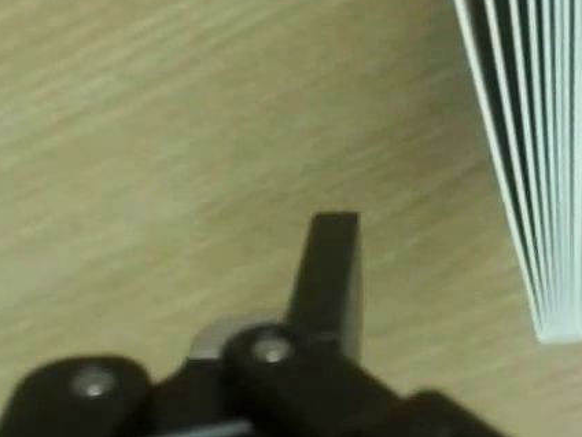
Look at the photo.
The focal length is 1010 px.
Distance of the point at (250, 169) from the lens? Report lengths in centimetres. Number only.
33.7
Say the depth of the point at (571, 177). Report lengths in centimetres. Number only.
19.9
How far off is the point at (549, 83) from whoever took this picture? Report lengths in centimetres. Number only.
19.2
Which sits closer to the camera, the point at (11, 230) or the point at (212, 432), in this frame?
point at (212, 432)
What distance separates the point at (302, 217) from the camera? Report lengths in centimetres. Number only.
34.3
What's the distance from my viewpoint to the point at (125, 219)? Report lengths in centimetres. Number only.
35.6
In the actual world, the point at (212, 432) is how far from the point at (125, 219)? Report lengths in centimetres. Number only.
24.5
